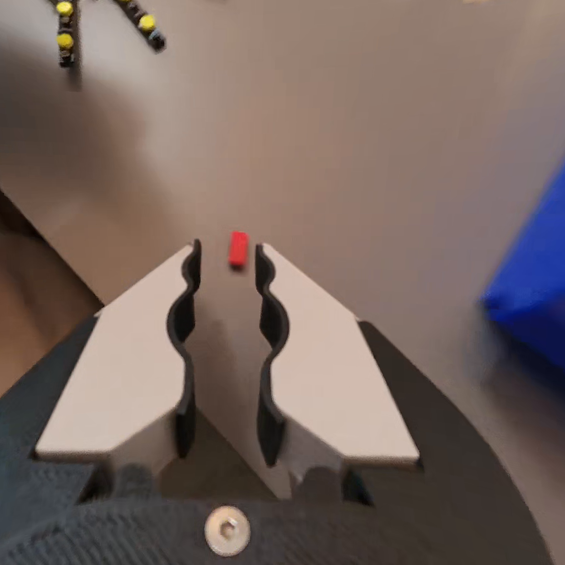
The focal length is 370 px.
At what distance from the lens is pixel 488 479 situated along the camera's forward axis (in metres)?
0.066

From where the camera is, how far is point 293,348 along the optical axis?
0.283 feet

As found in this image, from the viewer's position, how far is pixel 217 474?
16.0 centimetres

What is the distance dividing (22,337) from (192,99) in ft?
0.556

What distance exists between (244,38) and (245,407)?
206mm

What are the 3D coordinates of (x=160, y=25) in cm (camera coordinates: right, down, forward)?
(-7.3, -15.1, 20.3)

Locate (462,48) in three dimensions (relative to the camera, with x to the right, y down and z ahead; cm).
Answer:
(10.6, -14.3, 24.0)

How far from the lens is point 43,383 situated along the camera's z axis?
6.9cm

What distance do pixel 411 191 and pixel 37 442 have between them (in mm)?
203

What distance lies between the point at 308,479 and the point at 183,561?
0.023 meters

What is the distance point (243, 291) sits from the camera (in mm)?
179

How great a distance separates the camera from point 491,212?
0.711 feet

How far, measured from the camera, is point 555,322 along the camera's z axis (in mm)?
153

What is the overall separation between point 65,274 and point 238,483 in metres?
0.161

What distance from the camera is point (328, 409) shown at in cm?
7.3

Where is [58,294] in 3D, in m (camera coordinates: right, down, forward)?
(-0.142, 0.007, 0.211)

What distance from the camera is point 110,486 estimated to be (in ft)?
0.200
